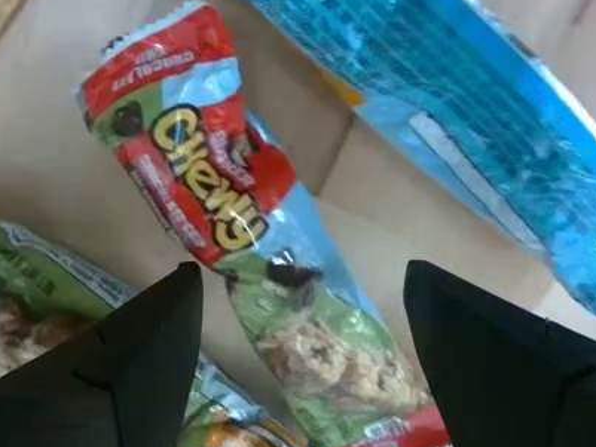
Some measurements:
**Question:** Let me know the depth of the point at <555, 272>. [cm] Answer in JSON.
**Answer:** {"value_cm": 11.8}

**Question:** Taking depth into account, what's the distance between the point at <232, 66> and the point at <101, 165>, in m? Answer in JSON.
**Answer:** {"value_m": 0.044}

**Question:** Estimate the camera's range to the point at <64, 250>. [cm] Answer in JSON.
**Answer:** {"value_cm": 11.6}

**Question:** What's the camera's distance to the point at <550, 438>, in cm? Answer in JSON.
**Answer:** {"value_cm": 6.6}

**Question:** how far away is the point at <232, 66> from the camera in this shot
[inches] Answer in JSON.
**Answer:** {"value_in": 3.8}

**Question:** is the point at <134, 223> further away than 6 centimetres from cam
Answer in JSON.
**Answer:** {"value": true}

